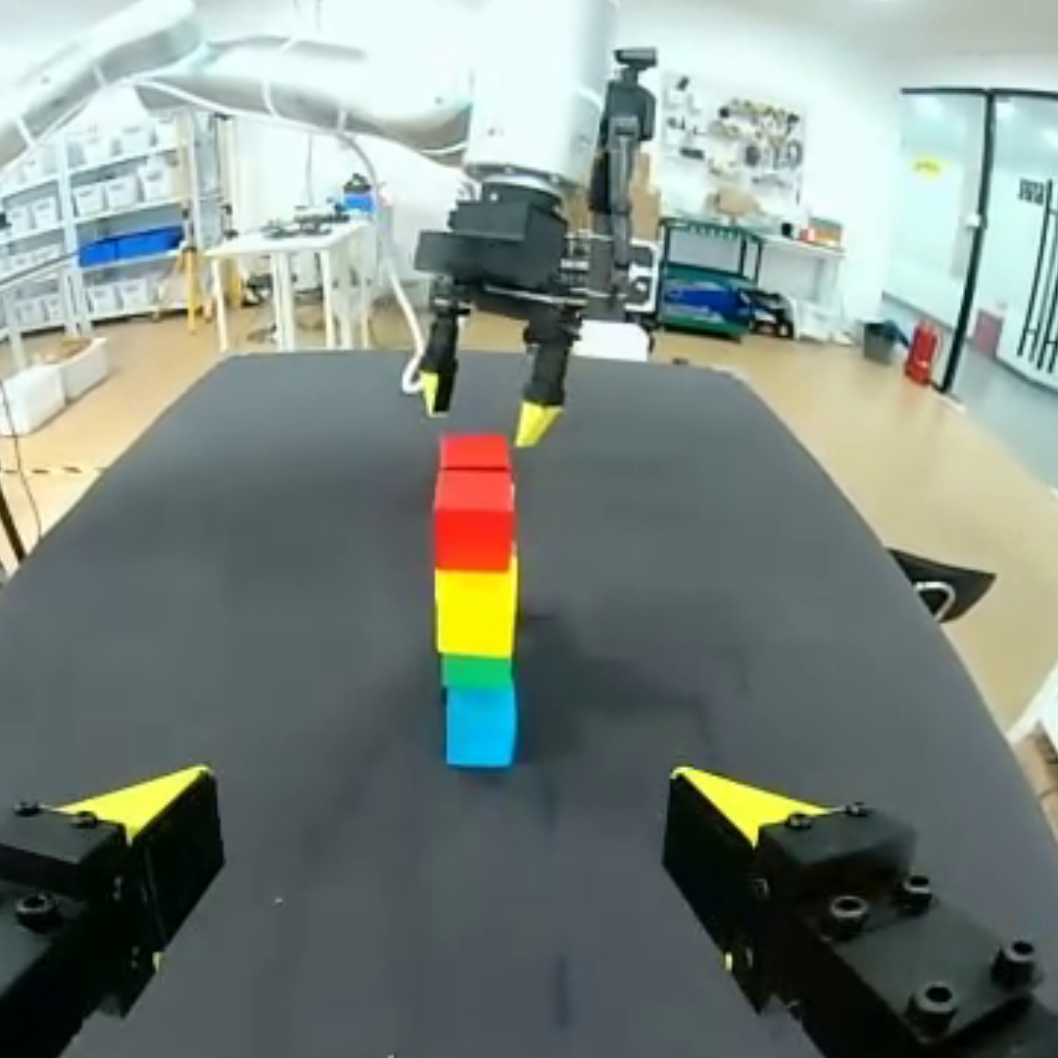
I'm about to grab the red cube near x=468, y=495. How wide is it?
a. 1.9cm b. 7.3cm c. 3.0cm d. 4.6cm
c

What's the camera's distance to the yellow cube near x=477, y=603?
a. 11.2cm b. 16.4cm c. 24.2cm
c

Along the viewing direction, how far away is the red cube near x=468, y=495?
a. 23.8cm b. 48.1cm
a

